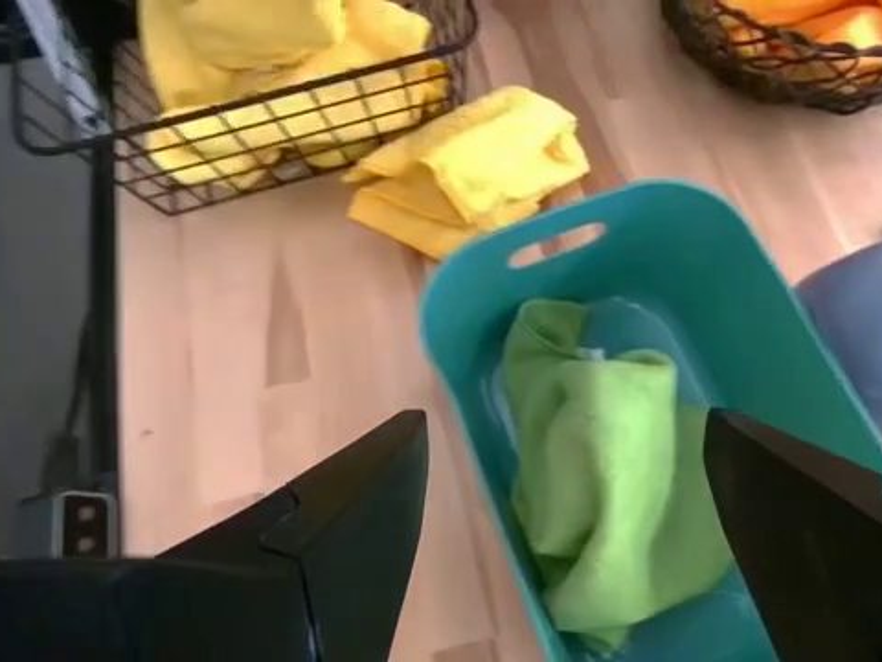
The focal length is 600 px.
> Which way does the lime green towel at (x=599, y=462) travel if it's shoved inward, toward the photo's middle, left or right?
left
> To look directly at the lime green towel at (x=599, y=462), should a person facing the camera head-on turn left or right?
left
